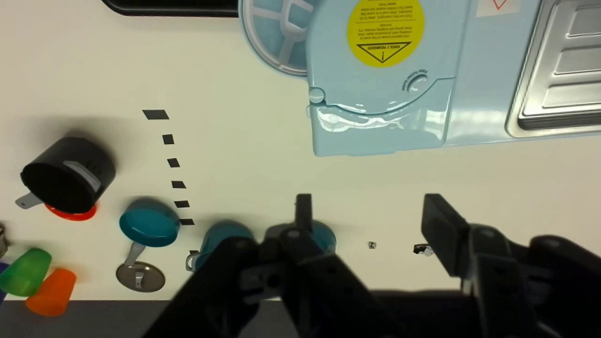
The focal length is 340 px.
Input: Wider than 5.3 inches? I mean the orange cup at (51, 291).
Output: no
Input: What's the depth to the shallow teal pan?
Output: Depth: 28.1 inches.
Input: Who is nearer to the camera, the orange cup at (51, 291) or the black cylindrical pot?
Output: The black cylindrical pot.
